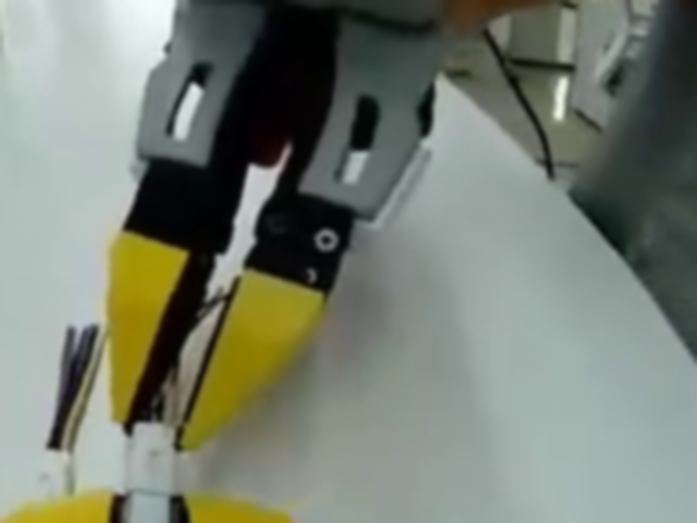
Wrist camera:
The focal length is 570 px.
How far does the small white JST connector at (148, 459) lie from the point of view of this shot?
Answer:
Around 12.2 cm.
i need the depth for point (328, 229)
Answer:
Around 13.8 cm.
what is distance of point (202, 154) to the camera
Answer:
Around 14.1 cm.
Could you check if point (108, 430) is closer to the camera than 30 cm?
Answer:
Yes.
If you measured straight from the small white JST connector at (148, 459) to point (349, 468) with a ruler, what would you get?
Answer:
Around 6.3 cm.
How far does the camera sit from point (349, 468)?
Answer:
Around 16.0 cm.
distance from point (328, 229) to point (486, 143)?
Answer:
Around 25.4 cm.
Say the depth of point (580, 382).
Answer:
Around 19.7 cm.
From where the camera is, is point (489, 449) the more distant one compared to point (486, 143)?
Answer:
No.
